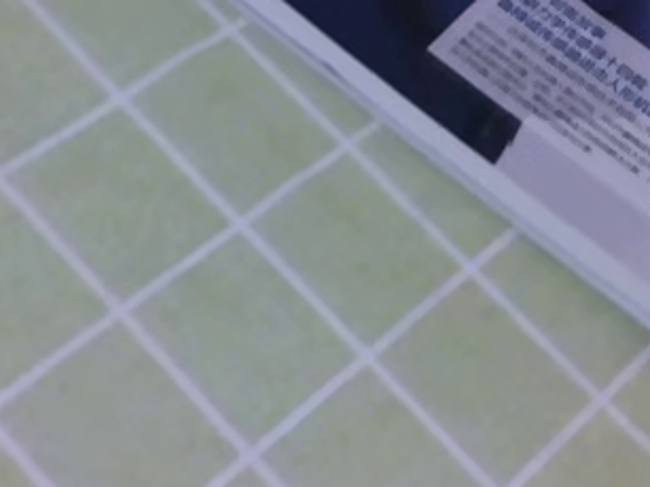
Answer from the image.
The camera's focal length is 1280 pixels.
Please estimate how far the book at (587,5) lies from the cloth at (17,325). About 19.2 cm.
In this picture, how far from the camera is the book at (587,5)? About 38.3 cm.
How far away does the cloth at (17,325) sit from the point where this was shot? About 30.6 cm.
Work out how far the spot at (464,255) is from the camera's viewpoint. About 33.8 cm.
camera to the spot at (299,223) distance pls About 33.2 cm.
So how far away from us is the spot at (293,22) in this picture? About 35.9 cm.
